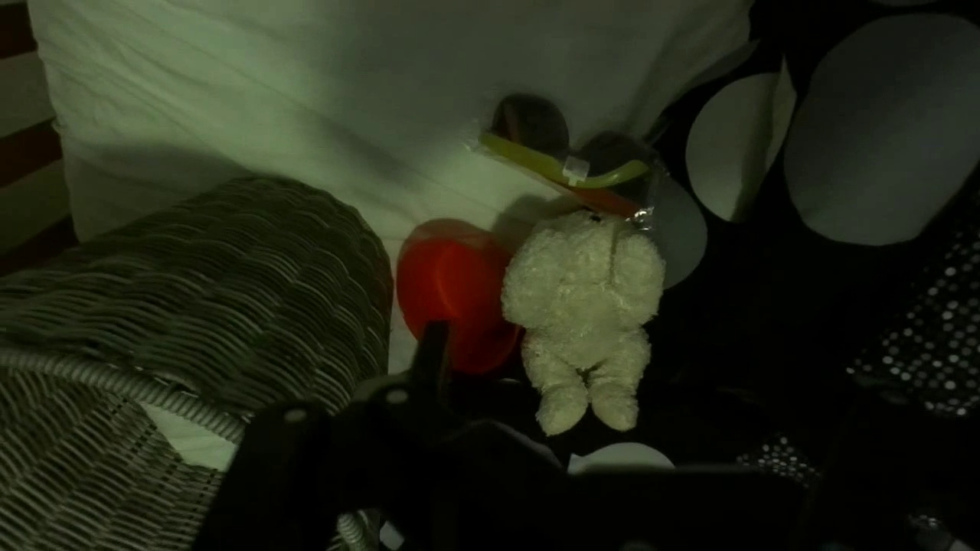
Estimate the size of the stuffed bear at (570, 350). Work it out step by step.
True span ~ 17.7 cm
Edges: (554, 435), (597, 213)
Span in the image = sqrt((597 - 554)**2 + (435 - 213)**2) = 226 px
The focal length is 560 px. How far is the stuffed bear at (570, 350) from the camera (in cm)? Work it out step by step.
Depth = focal length * true span / span in the image = 560 * 17.7 / 226 = 43.9 cm
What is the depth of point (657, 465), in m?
0.47
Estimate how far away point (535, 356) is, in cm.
45.4
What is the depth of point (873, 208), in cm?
32.4
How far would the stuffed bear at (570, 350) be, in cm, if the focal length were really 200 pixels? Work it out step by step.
Depth = focal length * true span / span in the image = 200 * 17.7 / 226 = 15.7 cm
